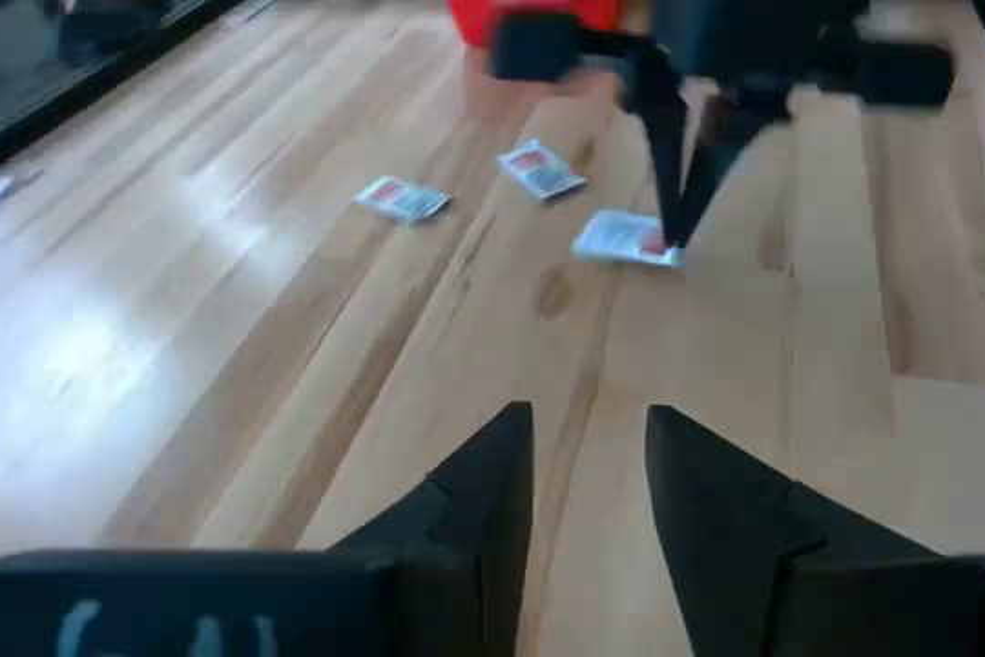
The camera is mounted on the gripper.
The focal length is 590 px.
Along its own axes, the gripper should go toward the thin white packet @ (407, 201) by ten centimetres to the left and one centimetre up.
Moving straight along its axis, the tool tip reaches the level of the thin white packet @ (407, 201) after twenty-nine centimetres.
